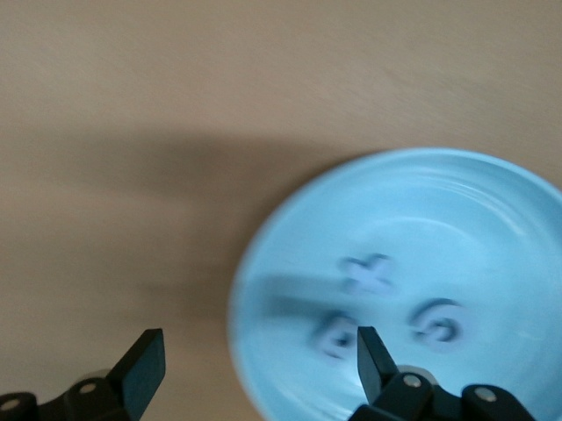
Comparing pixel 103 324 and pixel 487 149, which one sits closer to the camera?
pixel 487 149

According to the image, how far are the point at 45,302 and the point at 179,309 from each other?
8.8 cm

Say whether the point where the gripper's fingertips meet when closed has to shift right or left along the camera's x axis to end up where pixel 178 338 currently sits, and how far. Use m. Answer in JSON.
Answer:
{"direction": "left", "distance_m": 0.056}

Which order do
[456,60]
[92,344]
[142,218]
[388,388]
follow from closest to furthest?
[388,388] < [456,60] < [142,218] < [92,344]

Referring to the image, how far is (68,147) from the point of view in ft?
0.630

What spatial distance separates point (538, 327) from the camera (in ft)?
0.632

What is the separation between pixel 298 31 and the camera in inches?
6.82

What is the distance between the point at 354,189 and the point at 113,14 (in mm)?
156

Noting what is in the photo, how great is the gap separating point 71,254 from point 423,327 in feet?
0.707

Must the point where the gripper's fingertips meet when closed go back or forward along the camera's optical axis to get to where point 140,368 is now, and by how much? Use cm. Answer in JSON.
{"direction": "back", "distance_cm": 3.9}

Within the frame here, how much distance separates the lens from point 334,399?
21.1 cm

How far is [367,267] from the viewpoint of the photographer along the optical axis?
0.633ft

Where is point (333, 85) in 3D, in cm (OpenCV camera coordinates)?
(2.6, -6.7, 17.8)

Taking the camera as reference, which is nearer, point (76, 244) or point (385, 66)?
point (385, 66)

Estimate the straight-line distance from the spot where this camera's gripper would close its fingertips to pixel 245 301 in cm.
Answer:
2.5

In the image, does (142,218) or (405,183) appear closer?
(405,183)

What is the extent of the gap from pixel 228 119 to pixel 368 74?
0.077 meters

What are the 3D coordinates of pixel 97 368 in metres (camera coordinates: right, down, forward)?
(-0.123, 0.104, 0.223)

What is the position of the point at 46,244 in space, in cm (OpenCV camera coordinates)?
(-14.5, 2.0, 20.6)

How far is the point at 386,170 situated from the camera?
6.74 inches

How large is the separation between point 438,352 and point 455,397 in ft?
0.341

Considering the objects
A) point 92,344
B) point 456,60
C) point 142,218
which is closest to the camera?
point 456,60

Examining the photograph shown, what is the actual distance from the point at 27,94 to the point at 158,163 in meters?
0.081

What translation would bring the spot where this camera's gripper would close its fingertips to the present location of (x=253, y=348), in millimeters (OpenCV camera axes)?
(-6, 18, 28)

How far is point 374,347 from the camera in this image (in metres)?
0.127

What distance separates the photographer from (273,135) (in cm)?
18.5

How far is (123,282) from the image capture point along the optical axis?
0.209 metres
